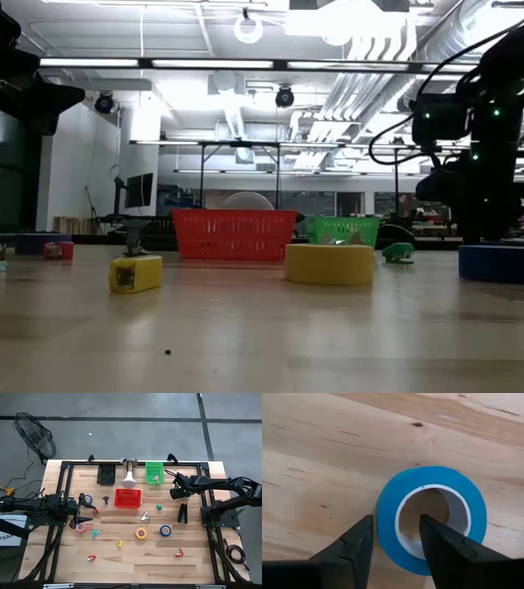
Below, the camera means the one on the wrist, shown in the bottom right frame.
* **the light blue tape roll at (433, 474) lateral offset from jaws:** right 15 mm
